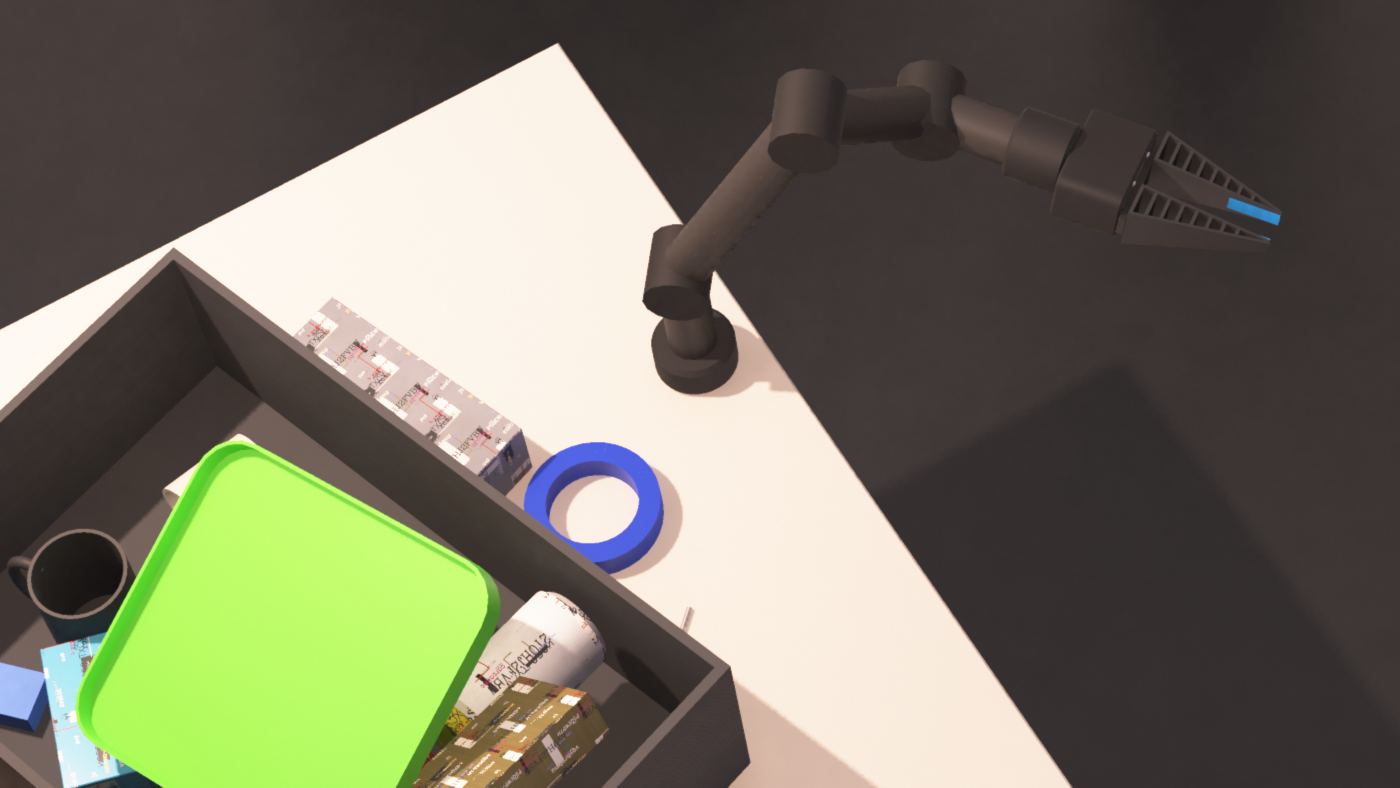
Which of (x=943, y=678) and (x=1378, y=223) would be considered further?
(x=1378, y=223)

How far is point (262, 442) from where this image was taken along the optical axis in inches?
122.82

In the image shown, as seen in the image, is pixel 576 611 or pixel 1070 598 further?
pixel 1070 598

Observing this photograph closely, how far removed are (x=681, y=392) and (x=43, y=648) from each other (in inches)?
22.02

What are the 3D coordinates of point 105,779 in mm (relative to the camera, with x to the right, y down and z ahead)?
(-456, 296, 2886)

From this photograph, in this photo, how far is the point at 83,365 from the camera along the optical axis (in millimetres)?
3004

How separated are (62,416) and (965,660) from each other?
2.458 feet

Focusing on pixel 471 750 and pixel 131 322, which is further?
pixel 131 322

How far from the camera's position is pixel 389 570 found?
279.5 centimetres

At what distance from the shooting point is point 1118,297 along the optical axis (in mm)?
4142

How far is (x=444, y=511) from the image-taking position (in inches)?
117.87

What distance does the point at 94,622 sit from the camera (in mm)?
2936

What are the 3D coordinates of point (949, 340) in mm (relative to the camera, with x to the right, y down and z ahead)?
(275, -59, 4136)

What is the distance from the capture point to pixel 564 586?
9.542 feet

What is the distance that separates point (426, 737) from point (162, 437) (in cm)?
51.8

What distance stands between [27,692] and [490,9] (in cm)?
161.8

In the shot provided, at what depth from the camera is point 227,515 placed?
2868 millimetres
